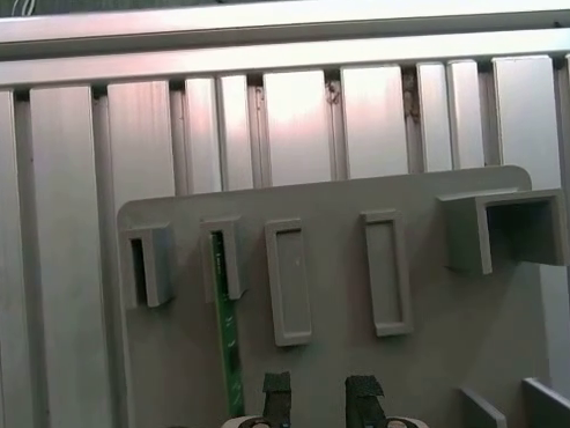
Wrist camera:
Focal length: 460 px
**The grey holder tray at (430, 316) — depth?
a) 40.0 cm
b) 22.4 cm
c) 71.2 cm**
b

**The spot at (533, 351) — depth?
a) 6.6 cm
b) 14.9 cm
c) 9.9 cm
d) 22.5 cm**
d

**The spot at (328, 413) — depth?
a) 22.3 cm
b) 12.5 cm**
a

